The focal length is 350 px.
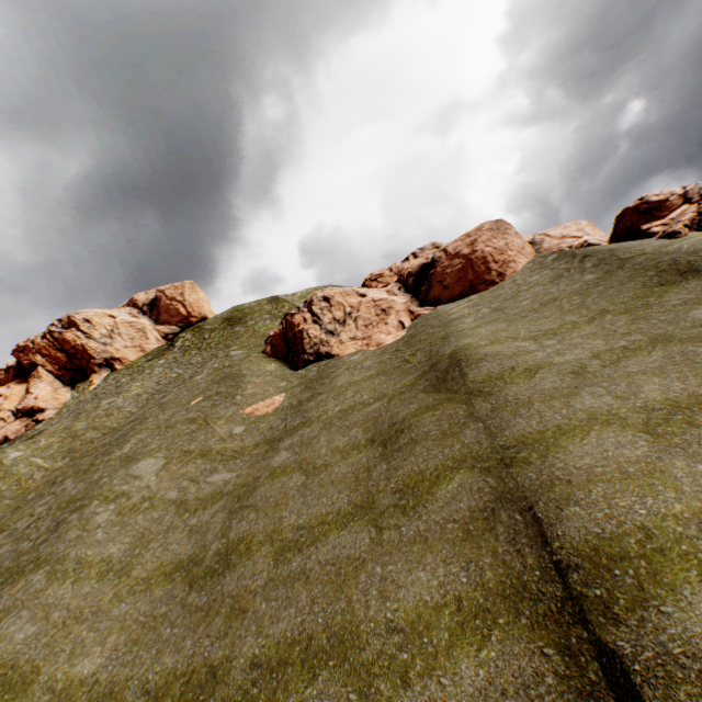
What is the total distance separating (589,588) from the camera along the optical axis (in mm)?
4859

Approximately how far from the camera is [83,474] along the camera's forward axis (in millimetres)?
20000

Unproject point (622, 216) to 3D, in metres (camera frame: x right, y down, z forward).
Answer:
(18.49, -9.15, 23.91)

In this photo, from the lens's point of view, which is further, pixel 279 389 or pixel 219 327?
pixel 219 327

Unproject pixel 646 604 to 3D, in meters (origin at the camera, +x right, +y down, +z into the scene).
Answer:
(3.68, 3.17, 4.38)

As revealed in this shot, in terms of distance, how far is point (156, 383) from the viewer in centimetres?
3784

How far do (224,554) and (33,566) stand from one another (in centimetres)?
859

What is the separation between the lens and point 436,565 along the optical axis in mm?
6699

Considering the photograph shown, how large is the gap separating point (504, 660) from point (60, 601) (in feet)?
43.9

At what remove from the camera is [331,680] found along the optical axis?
5.75 m

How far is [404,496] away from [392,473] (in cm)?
110

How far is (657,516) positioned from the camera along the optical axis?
5203mm

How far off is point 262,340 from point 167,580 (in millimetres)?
30818

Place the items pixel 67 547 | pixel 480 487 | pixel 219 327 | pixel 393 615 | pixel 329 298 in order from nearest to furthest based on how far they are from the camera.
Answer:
pixel 393 615 → pixel 480 487 → pixel 67 547 → pixel 329 298 → pixel 219 327

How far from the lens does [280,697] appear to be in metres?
5.97

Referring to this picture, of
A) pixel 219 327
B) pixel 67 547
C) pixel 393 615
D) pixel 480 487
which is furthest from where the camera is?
pixel 219 327

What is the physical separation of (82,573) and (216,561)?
220 inches

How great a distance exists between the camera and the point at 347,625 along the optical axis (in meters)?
6.50

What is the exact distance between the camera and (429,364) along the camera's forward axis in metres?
15.3

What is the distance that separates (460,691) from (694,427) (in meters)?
6.21

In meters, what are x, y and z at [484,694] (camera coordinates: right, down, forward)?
(1.74, 4.50, 4.59)

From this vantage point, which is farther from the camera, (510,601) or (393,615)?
(393,615)

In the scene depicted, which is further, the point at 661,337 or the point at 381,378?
the point at 381,378
